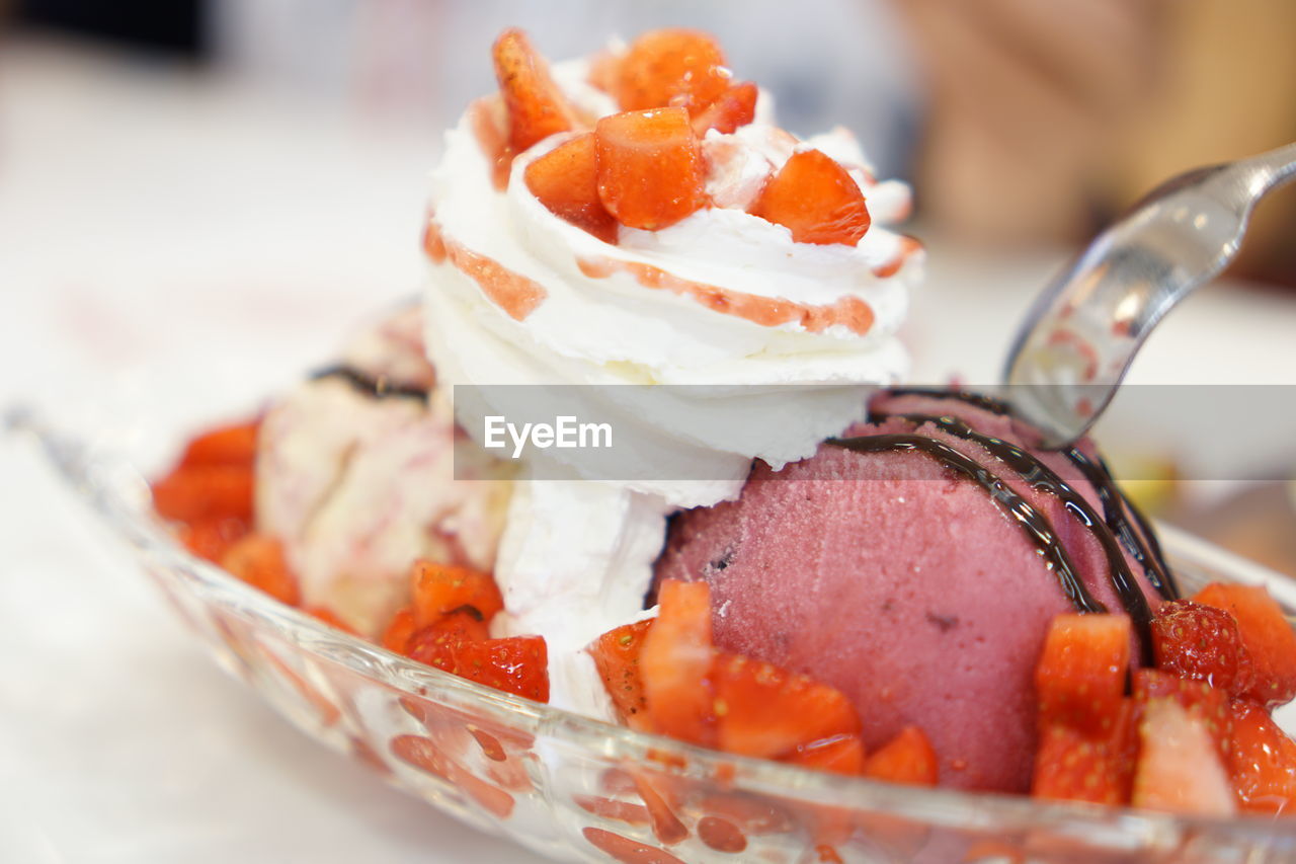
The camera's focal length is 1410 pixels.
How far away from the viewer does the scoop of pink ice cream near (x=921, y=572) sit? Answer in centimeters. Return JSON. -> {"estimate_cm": 15.1}
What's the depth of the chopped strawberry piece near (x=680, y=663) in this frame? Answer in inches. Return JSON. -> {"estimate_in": 5.6}
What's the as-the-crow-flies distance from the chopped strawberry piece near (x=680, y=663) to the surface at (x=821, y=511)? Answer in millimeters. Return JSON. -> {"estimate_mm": 28}
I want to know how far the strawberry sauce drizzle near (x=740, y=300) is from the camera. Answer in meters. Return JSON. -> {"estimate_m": 0.155}
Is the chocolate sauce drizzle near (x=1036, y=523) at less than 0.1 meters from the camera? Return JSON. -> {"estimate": false}
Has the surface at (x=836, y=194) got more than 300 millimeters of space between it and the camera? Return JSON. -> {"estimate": false}
